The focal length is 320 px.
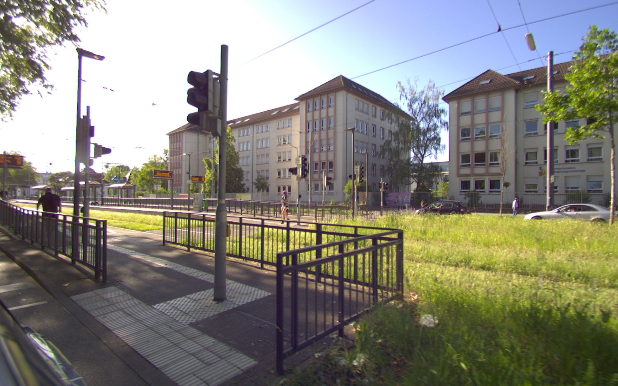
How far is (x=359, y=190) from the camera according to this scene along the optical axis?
1665 inches

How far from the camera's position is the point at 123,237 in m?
10.9

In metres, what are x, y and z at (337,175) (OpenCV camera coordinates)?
(4.87, -2.33, 47.68)

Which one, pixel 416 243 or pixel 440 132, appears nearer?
pixel 416 243

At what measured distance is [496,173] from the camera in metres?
38.0

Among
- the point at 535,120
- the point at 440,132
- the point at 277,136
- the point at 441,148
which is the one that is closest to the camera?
the point at 535,120

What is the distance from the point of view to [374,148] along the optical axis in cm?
5477

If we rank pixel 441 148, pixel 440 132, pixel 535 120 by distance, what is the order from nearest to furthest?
pixel 535 120, pixel 440 132, pixel 441 148

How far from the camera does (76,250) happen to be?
7890 millimetres

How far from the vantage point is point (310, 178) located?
44018mm

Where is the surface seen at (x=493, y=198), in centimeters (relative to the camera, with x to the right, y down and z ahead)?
(2255, 76, 3823)

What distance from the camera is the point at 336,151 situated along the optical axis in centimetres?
4781

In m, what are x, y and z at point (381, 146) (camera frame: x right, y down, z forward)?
(11.23, -6.41, 46.88)

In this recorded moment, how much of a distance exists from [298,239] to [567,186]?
3793 cm

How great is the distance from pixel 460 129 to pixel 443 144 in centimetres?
722

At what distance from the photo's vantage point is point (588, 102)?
502 inches

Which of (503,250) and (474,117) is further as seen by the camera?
(474,117)

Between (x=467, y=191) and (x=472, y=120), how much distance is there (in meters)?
10.4

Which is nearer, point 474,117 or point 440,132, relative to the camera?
point 474,117

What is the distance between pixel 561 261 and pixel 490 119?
38340 millimetres

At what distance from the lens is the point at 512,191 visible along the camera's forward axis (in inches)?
1456

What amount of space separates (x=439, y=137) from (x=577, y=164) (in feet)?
57.8

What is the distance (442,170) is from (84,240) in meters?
42.6
